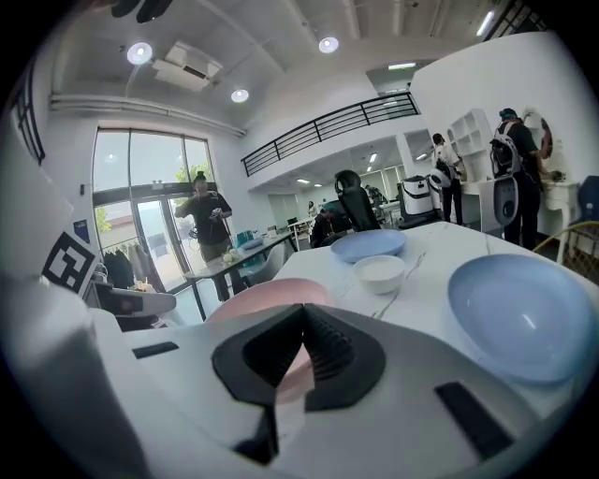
(1) Is pixel (427, 212) farther from the camera than pixel (184, 152), or is it the other way around?
Solution: Pixel (184, 152) lies farther out.
(2) dist pixel (381, 126) to the pink plate at (266, 297)?
Solution: roughly 4.65 m
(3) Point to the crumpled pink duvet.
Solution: I can't tell, because I don't see any crumpled pink duvet.
